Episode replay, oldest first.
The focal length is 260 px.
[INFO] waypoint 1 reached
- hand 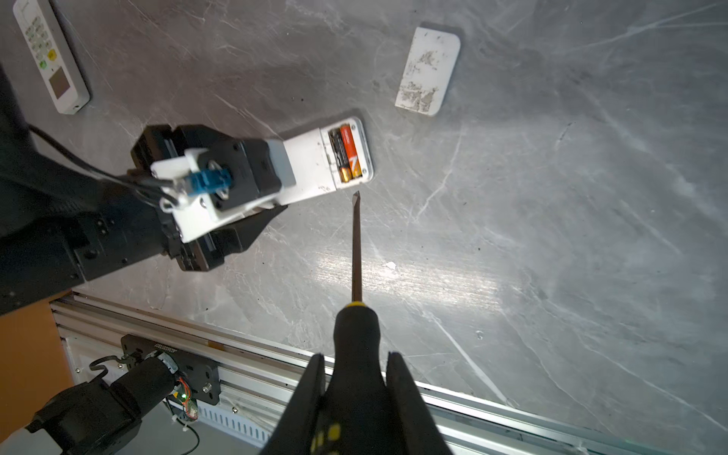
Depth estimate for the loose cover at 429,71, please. Roughly 0.199 m.
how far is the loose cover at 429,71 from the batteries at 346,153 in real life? 0.090 m or so.
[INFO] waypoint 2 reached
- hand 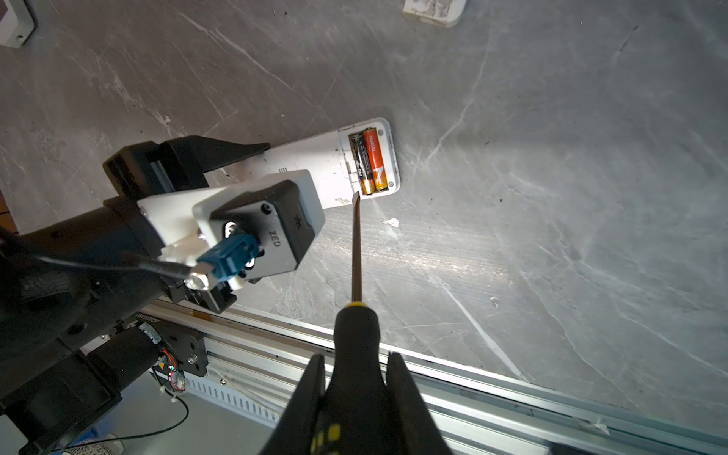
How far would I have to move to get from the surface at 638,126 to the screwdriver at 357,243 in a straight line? Approximately 0.180 m.
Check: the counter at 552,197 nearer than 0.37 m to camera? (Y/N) Y
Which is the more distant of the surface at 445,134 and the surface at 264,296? The surface at 264,296 is the more distant one.
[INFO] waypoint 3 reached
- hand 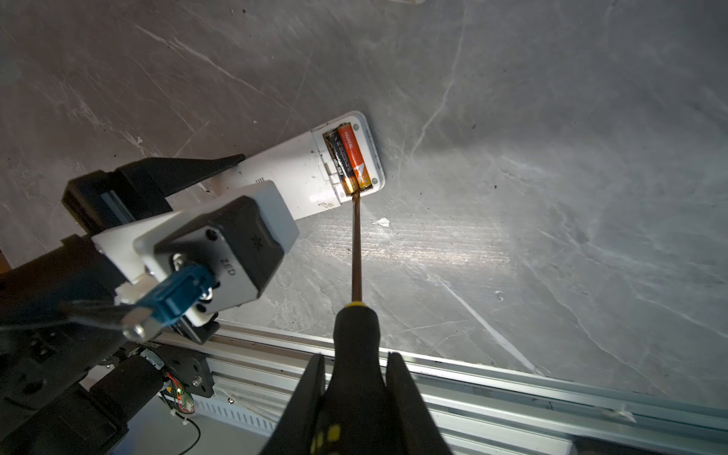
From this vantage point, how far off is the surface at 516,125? Somewhere near 0.157 m.
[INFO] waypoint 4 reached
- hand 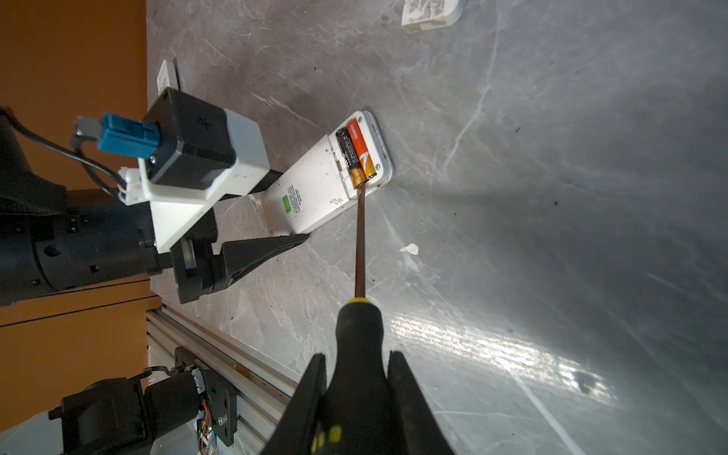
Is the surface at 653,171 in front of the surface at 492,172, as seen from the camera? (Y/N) Y
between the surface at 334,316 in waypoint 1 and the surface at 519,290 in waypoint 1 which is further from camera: Probably the surface at 334,316 in waypoint 1.
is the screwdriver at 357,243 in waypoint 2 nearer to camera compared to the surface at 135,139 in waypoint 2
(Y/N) Y
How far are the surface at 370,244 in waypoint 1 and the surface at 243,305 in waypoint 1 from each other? Approximately 0.196 m.
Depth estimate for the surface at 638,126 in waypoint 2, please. About 0.152 m from the camera.
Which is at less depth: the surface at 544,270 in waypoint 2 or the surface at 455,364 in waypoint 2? The surface at 544,270 in waypoint 2 is nearer.
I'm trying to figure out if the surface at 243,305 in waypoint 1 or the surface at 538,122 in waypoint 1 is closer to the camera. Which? The surface at 538,122 in waypoint 1 is the nearer one.
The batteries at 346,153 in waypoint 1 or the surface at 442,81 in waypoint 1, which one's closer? The surface at 442,81 in waypoint 1 is closer.
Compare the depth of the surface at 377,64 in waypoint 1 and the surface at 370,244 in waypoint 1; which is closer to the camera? The nearer one is the surface at 377,64 in waypoint 1.
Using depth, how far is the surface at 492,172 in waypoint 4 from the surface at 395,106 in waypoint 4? Estimated: 0.079 m.
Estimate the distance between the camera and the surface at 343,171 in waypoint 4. 0.192 m or so.
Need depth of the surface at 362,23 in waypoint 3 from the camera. Its depth is about 0.163 m.
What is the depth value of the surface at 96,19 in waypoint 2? Roughly 0.255 m.
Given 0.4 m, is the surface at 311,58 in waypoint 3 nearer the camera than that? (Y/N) Y
